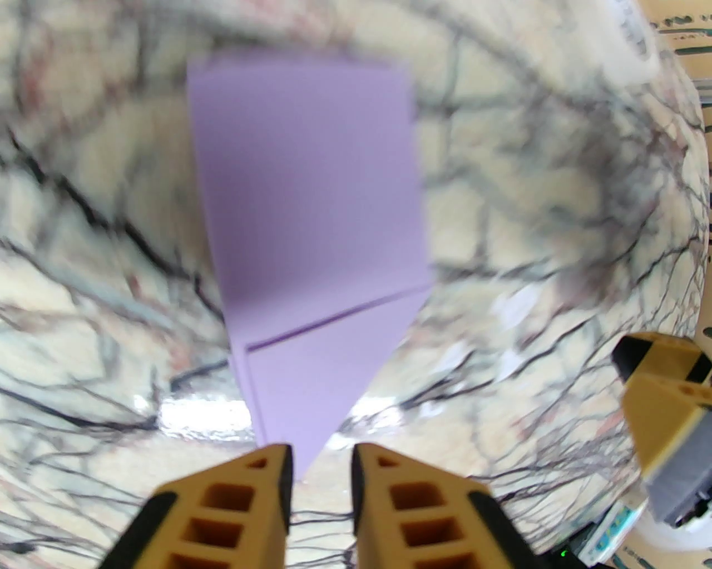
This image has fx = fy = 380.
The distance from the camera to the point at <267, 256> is 14.7 centimeters.
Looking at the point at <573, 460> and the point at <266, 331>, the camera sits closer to the point at <266, 331>.
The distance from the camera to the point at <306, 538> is 18.1 centimeters.
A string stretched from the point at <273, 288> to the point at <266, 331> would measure 1.8 centimeters.
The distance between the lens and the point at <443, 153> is 16.0 centimeters.
